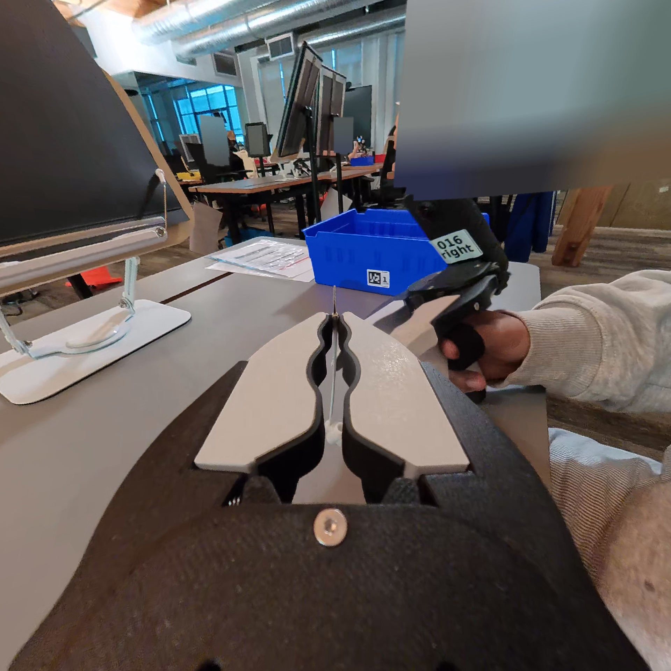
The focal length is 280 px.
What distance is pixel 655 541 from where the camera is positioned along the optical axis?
0.196 m

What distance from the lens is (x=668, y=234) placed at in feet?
9.702

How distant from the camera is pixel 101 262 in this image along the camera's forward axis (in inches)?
12.81

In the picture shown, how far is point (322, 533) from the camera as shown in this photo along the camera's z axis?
2.02 inches

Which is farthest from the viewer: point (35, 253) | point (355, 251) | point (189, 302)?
point (189, 302)

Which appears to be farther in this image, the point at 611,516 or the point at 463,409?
the point at 611,516

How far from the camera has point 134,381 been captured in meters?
0.335

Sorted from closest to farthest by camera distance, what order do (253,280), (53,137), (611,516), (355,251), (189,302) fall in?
(611,516) < (53,137) < (355,251) < (189,302) < (253,280)

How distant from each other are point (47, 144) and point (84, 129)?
0.047m

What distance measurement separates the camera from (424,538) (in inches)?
1.91

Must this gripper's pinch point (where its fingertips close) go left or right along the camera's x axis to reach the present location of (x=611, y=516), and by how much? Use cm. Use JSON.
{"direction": "right", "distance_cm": 25.0}

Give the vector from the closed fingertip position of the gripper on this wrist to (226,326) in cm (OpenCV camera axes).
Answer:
(-16.6, -0.4, 28.8)

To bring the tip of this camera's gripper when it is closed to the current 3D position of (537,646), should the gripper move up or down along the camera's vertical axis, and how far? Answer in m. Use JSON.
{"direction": "down", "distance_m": 0.051}

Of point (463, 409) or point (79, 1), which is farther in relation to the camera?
point (79, 1)

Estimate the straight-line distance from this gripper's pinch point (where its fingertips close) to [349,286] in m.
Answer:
0.382

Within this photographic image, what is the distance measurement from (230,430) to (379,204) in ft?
12.952

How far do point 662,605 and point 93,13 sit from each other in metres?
8.499

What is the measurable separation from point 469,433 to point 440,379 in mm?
20

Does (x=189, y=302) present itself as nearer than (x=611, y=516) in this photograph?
No

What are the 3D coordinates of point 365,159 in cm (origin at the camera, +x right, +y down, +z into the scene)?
(42.8, -254.8, 407.7)

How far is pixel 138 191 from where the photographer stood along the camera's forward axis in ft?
1.184

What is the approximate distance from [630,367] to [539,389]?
2.83 inches

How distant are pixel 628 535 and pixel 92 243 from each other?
56.2 cm

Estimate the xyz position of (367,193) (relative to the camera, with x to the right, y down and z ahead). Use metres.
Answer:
(0.443, -1.963, 3.899)

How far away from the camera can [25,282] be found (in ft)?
0.906

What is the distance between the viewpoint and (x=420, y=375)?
89mm

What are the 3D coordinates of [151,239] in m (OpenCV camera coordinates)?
(-0.232, -0.121, 0.355)
